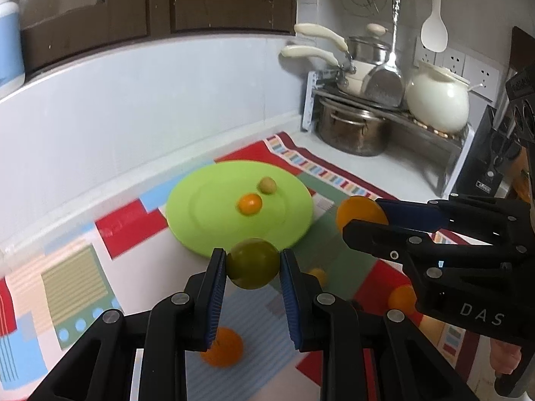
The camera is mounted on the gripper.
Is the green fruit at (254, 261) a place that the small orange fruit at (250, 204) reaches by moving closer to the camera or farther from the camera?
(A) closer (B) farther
A
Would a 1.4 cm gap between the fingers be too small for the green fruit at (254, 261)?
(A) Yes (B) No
A
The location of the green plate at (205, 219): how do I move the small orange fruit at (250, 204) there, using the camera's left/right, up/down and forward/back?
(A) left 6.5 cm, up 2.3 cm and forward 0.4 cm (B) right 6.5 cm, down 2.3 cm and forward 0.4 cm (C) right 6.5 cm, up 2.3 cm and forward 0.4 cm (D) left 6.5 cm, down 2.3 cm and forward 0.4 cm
D
